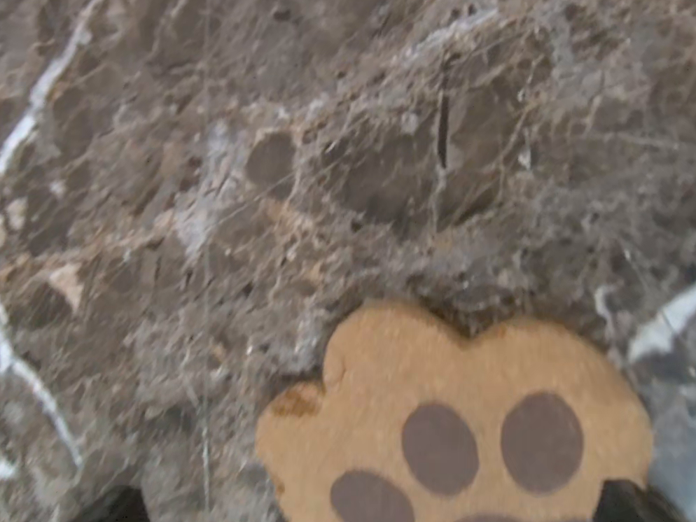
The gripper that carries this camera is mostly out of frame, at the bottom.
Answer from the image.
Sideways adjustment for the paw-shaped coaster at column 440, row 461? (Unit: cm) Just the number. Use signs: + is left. -1.9
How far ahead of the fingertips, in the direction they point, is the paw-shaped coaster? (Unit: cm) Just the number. 2.5
